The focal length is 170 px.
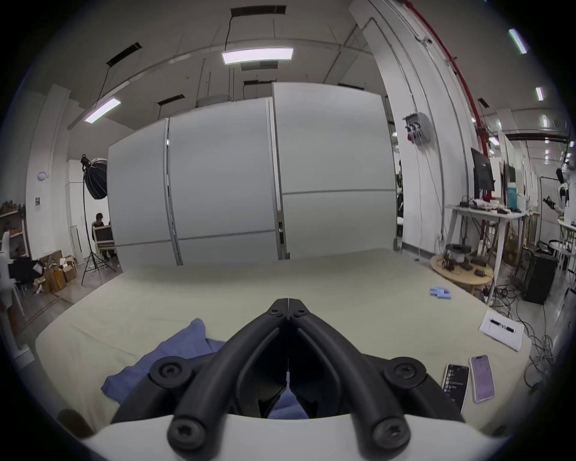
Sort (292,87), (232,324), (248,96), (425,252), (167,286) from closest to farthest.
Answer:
(232,324) < (167,286) < (292,87) < (425,252) < (248,96)

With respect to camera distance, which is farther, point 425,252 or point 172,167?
point 425,252

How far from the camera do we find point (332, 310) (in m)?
0.54

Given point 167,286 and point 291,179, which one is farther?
point 291,179

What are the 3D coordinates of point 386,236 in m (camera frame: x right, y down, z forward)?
(0.997, 0.051, 1.552)

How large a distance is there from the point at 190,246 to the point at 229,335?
120.4 cm

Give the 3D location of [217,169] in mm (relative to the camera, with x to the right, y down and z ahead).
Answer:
(-596, -519, 1304)

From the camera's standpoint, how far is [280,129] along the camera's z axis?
127.6 centimetres

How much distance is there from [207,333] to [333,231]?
1263 mm

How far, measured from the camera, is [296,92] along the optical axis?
48.05 inches

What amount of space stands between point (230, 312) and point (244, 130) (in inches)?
53.62

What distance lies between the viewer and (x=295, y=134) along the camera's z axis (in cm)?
129.4

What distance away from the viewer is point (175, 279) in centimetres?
82.6

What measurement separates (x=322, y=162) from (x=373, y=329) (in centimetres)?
129.0

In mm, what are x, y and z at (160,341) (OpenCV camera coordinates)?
(-415, 359, 372)

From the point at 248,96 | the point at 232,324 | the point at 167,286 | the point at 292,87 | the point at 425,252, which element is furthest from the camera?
the point at 248,96

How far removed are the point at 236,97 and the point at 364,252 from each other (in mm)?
7252

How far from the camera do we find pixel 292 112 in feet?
4.12

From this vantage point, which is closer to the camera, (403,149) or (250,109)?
(250,109)

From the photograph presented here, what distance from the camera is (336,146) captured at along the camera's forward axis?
1.34 meters

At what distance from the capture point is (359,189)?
4.703 feet

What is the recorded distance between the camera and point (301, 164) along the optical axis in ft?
4.41

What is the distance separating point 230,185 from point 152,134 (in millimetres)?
1054
